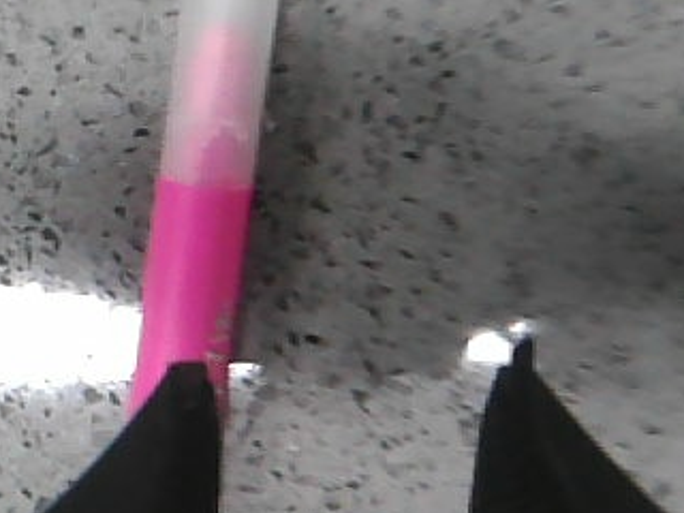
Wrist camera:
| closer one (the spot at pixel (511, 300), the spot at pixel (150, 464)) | the spot at pixel (150, 464) |
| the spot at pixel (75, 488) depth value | 8.9 centimetres |
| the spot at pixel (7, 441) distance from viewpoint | 18.6 centimetres |
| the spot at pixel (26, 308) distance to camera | 18.3 centimetres |
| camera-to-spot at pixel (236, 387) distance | 18.5 centimetres |
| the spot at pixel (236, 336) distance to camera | 18.4 centimetres |
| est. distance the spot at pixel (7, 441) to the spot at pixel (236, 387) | 4.0 centimetres |
